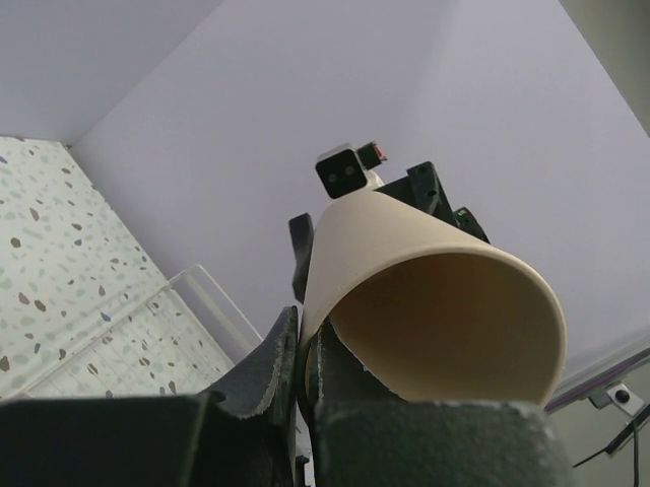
sensor-to-point (305, 24) distance ... 30.0 inches.
point (534, 93) depth from viewpoint ... 28.1 inches.
point (98, 327) range from camera ... 25.0 inches.
extra depth of point (588, 126) over point (347, 226) ... 21.2 inches.
camera depth of point (350, 75) ... 30.1 inches.
distance camera to point (141, 169) ... 34.0 inches.
point (141, 169) → point (534, 93) length ... 31.8 inches.
